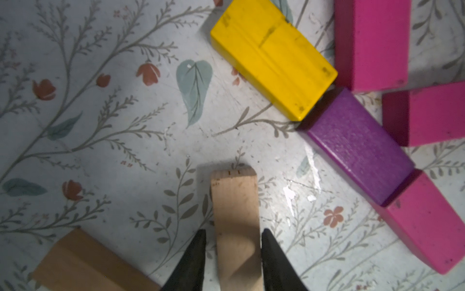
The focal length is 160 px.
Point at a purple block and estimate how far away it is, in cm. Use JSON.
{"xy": [339, 126], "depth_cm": 8.2}
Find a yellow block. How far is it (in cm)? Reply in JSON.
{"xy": [264, 46], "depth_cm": 7.5}
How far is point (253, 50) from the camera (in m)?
0.075
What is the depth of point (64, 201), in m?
0.094
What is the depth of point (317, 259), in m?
0.107
